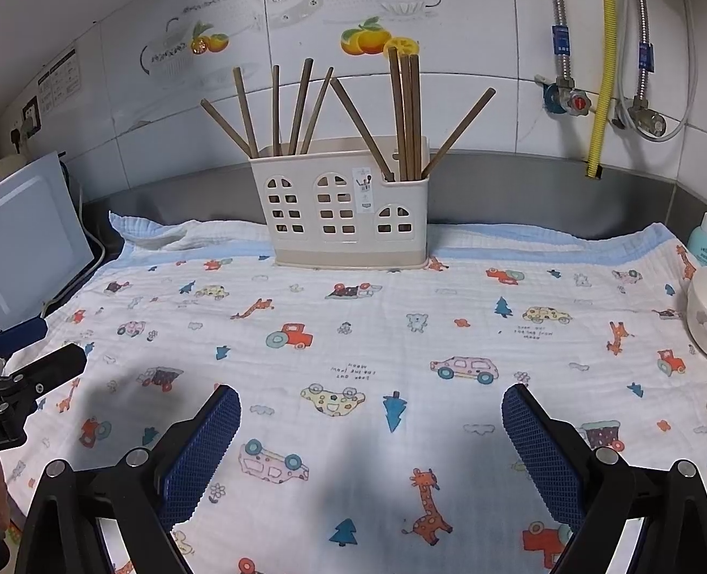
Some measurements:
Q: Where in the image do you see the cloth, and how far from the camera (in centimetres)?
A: (397, 339), 29.2 cm
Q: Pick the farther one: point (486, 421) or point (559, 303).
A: point (559, 303)
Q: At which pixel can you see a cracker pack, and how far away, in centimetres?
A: not found
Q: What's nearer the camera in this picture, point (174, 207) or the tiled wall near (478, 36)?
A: tiled wall near (478, 36)
